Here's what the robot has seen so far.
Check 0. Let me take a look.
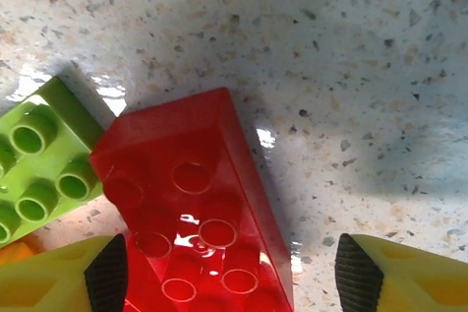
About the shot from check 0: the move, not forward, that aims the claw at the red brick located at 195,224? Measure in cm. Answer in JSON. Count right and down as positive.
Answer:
{"right_cm": -0.9, "down_cm": -0.8}
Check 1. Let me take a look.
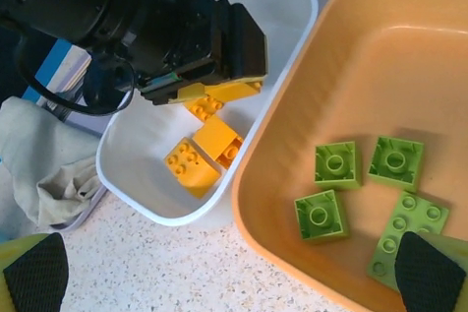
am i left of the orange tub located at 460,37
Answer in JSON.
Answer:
{"estimate": true}
